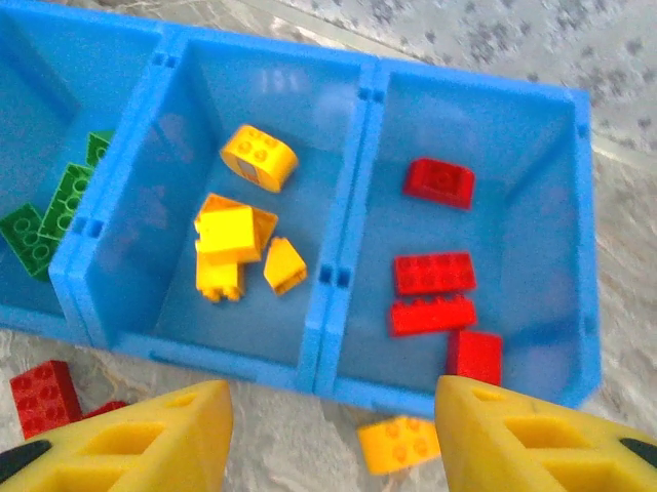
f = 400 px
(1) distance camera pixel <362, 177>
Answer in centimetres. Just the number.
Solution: 26
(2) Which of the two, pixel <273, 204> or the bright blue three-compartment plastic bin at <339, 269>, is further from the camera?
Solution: pixel <273, 204>
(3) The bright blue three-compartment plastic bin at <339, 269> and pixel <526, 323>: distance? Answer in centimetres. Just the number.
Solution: 15
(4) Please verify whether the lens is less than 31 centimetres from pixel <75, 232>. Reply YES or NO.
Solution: YES
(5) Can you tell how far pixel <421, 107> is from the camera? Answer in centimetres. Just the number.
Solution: 31
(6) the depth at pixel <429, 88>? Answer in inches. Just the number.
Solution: 12
